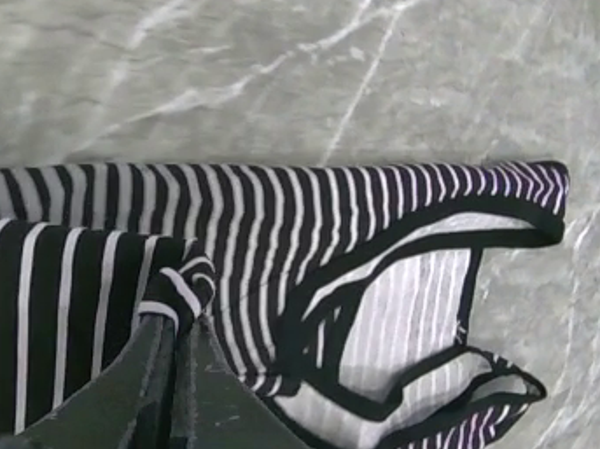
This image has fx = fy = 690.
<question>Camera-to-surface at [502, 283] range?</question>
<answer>42.8 cm</answer>
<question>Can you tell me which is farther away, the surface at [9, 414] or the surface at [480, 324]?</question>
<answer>the surface at [480, 324]</answer>
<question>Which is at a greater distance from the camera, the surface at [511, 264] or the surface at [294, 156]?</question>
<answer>the surface at [511, 264]</answer>
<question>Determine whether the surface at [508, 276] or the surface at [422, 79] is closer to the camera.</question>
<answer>the surface at [422, 79]</answer>
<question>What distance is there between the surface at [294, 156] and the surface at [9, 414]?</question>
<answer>16.9 cm</answer>
